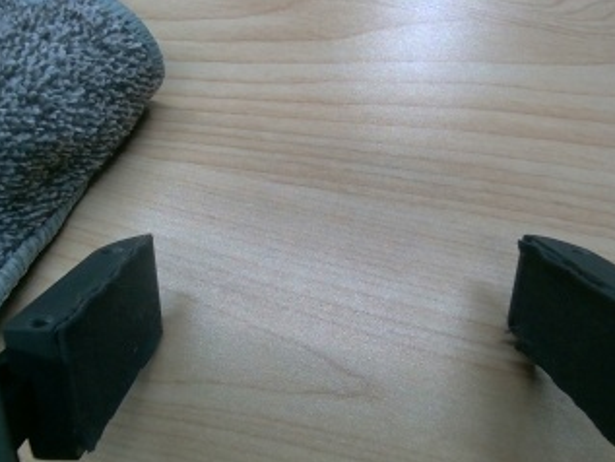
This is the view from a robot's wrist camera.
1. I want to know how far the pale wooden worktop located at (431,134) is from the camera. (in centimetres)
12.9 centimetres
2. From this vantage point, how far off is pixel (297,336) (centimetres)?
10.0 centimetres
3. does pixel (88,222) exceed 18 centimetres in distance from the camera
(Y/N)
N
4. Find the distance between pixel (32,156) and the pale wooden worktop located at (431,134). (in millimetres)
110 millimetres
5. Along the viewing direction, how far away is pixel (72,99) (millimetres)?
108 millimetres
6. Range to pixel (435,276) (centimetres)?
10.7 centimetres
